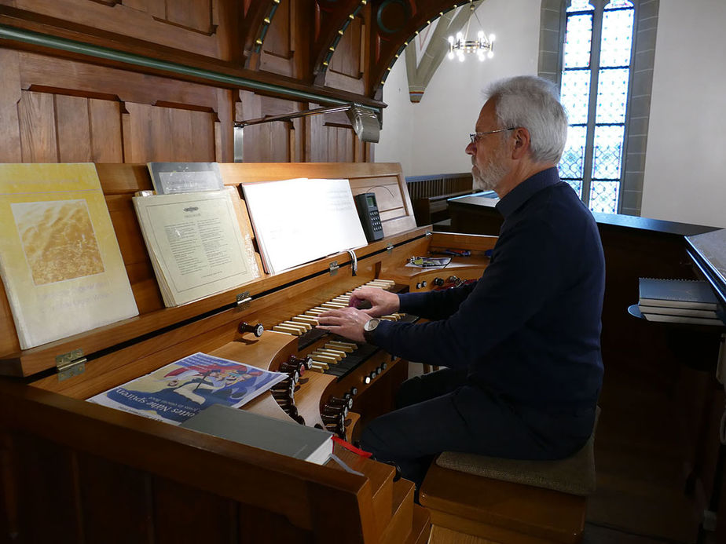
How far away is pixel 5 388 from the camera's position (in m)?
1.09

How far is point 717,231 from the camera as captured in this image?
297 cm

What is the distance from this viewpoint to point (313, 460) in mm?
928

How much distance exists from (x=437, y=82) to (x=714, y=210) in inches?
214

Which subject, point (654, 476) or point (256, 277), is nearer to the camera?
point (256, 277)

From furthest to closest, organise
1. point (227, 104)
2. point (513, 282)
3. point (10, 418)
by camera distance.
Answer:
point (227, 104)
point (513, 282)
point (10, 418)

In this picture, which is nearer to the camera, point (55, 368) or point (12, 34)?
point (55, 368)

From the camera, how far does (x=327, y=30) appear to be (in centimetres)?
322

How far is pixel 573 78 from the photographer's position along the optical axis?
33.2 ft

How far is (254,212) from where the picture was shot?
195cm

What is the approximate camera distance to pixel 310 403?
1471 millimetres

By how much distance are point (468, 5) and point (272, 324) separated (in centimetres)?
930

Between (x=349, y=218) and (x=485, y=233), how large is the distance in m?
1.91

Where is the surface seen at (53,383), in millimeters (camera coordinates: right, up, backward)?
(-665, -239, -1167)

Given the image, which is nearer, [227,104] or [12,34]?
[12,34]

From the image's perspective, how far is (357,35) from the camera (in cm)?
384

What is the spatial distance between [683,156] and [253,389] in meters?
9.96

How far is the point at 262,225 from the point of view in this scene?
1978 mm

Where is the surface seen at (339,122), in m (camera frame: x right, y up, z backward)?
(-0.17, 1.05, -3.82)

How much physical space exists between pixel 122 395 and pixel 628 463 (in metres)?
2.45

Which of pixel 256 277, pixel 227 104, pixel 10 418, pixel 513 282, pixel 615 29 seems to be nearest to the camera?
pixel 10 418

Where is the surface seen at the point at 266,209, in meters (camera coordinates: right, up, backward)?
(-0.36, 0.23, -2.02)

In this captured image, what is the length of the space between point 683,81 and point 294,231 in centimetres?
930
